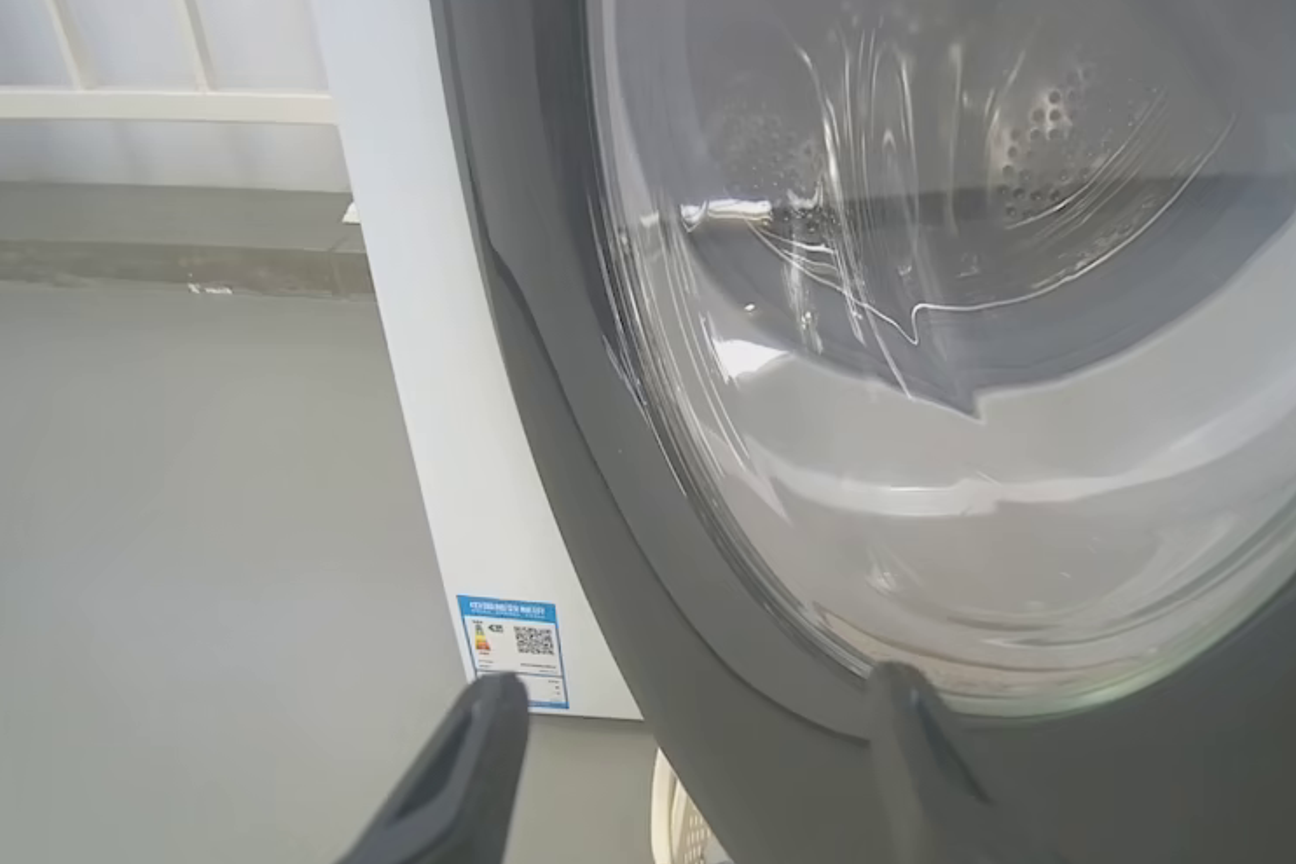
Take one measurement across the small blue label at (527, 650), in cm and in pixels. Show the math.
Real span ≈ 6.4 cm
Edges: (468, 657), (560, 647)
Span in pixels = √((560 - 468)² + (657 - 647)²) = 93 px
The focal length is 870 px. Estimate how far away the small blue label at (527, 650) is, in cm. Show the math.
Depth = focal length · real span / span in pixels = 870 · 6.4 / 93 = 59.9 cm
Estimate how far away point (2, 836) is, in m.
0.552
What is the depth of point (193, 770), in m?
0.596
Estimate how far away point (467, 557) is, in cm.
53.4
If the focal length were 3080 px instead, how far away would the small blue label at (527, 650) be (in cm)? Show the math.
Depth = focal length · real span / span in pixels = 3080 · 6.4 / 93 = 212.0 cm
